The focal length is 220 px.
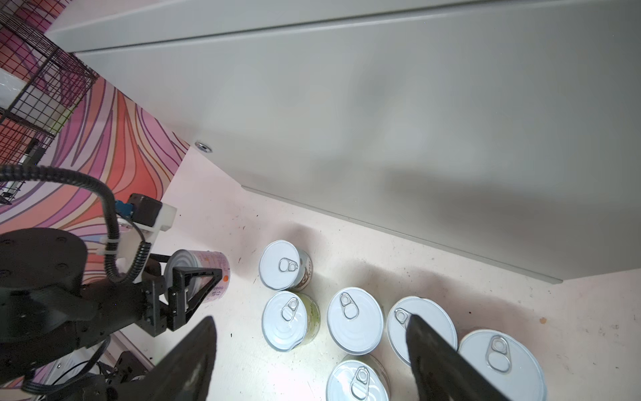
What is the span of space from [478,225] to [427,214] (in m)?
0.048

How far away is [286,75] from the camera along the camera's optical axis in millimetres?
146

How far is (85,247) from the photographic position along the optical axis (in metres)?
0.193

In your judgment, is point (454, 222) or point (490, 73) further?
point (454, 222)

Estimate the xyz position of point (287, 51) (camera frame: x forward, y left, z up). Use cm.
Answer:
(12.9, 1.1, 8.0)

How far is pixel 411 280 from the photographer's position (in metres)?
0.342

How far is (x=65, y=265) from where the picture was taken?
17.7 centimetres

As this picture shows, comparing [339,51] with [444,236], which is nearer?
[339,51]

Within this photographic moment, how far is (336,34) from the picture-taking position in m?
0.108

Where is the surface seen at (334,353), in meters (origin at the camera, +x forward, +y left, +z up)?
(0.342, -0.042, -0.219)

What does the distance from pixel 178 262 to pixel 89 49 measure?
24.0cm

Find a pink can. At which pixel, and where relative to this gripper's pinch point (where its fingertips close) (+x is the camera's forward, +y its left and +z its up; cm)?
(216, 266), offset (24.6, 13.6, -4.3)

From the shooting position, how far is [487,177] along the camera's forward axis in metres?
0.161

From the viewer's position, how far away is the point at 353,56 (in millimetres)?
116

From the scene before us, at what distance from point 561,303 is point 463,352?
0.149m

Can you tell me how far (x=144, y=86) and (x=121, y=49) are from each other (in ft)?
0.177

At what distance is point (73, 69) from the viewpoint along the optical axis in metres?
0.457

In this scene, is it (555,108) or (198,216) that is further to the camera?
(198,216)
